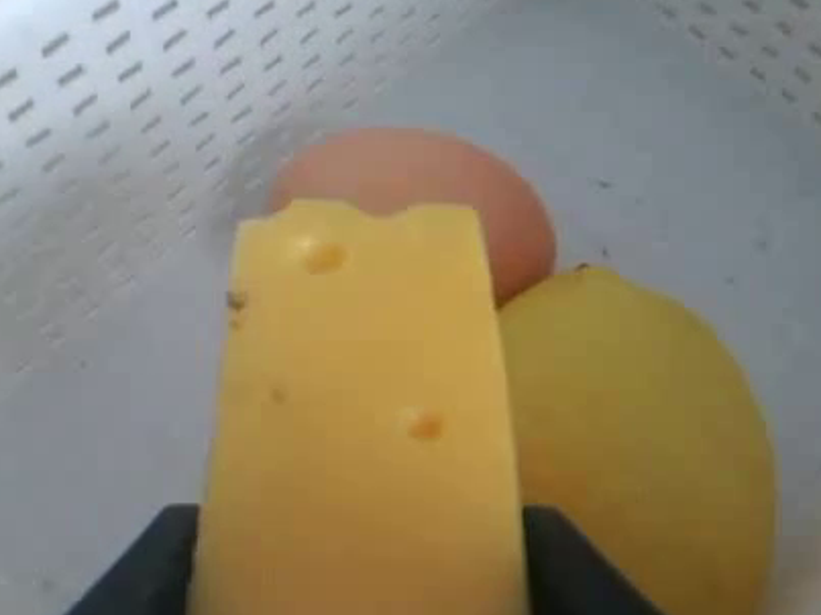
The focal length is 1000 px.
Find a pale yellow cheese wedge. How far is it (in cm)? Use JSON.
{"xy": [361, 609], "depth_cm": 9.7}
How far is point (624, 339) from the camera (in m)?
0.166
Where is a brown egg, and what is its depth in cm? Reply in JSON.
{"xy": [384, 172], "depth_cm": 19.5}
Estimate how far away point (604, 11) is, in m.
0.251
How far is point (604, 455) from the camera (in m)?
0.154
